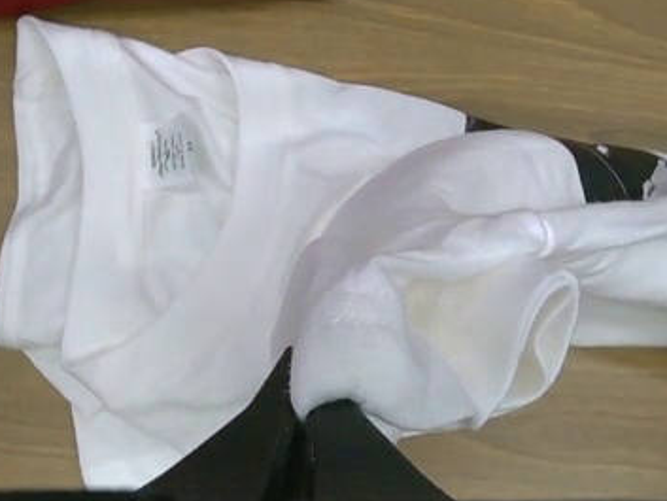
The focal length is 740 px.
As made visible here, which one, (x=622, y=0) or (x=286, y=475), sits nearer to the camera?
(x=286, y=475)

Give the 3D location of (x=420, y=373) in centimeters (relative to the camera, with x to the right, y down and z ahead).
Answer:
(1.7, 2.5, 14.8)

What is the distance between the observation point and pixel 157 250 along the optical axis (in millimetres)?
326

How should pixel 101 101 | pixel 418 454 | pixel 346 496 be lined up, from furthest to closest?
1. pixel 418 454
2. pixel 101 101
3. pixel 346 496

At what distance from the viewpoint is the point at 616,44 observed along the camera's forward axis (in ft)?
1.206

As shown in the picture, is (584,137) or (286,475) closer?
(286,475)

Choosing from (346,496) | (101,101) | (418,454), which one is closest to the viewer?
(346,496)

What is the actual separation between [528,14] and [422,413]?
0.899 ft

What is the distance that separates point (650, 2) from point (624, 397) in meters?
0.198

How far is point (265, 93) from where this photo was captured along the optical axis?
0.331 metres

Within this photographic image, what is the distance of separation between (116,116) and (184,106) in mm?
29

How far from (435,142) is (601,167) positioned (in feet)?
0.244

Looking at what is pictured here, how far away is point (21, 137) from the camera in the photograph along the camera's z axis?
0.326m

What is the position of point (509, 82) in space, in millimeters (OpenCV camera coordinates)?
(85, -82, 361)

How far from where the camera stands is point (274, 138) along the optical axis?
1.089 feet

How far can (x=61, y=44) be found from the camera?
1.048 ft

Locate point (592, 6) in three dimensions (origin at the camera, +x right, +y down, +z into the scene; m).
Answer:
(0.129, -0.121, 0.367)

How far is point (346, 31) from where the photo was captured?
353mm

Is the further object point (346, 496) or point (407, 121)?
point (407, 121)

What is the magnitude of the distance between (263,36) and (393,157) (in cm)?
8.4

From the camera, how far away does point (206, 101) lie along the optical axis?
32.9cm

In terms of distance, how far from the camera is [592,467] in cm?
35.4

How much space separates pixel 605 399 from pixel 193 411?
0.197 meters
